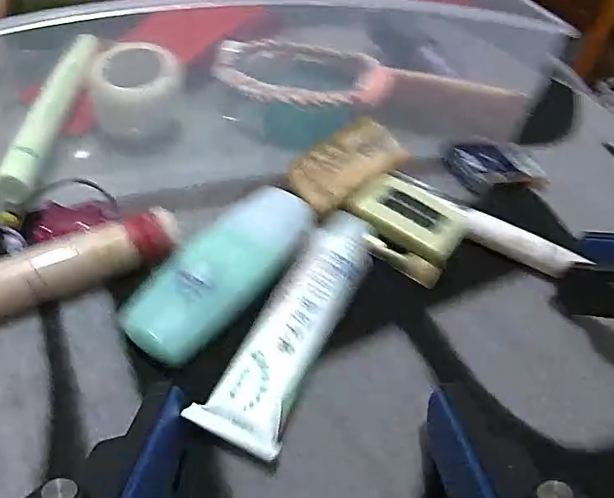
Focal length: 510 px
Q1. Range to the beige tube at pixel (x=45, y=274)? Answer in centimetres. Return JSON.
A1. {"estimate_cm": 13.5}

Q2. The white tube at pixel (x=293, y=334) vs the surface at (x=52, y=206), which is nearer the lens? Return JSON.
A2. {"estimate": "white tube at pixel (x=293, y=334)"}

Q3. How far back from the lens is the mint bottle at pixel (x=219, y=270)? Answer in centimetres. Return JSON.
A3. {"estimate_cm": 14.2}

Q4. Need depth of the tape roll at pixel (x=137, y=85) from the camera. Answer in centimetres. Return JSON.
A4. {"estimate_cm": 14.7}

